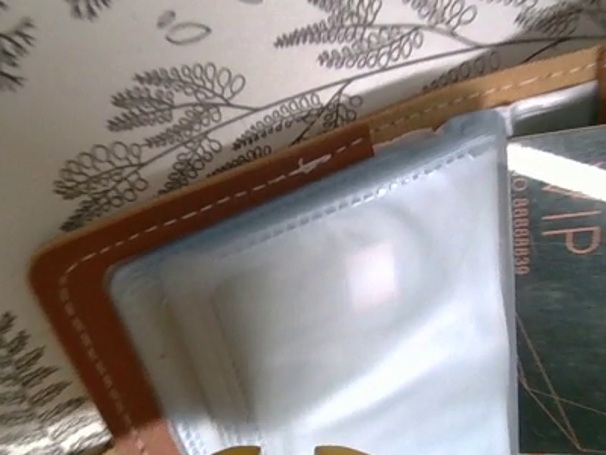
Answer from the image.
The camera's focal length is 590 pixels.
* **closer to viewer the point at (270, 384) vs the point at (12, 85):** the point at (12, 85)
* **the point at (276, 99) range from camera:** 9.3 centimeters
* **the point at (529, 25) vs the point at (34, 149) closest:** the point at (34, 149)
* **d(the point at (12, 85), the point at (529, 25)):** 8.6 centimeters
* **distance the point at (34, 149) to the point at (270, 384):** 5.2 centimeters
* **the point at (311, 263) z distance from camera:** 9.4 centimeters
